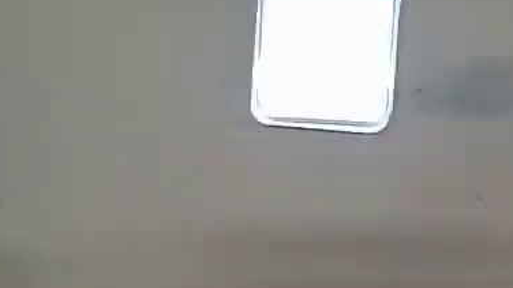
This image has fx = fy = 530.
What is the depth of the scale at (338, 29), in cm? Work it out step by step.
True size ≈ 14.5 cm
Opposite edges: (256, 22), (396, 34)
Size in pixels = √((396 − 256)² + (34 − 22)²) = 141 px
Distance = focal length × true size / size in pixels = 530 × 14.5 / 141 = 54.5 cm
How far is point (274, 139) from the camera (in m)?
0.59
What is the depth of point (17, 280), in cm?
61.5
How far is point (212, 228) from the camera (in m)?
0.60
